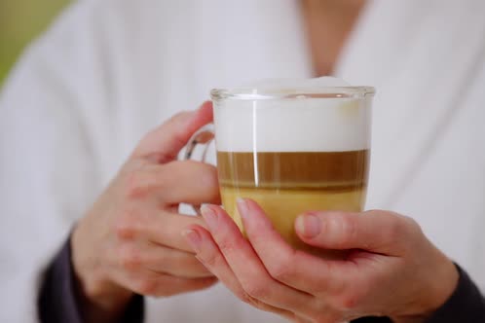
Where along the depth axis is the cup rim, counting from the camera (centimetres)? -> 43.8
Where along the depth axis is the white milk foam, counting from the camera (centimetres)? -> 44.3
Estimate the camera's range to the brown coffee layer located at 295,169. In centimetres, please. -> 44.5
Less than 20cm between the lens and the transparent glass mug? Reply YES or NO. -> NO
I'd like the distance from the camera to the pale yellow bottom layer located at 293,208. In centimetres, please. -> 44.7
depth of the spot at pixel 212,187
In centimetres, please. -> 50.5
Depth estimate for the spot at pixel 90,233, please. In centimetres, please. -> 56.8
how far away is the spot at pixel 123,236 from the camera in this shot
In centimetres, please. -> 51.7
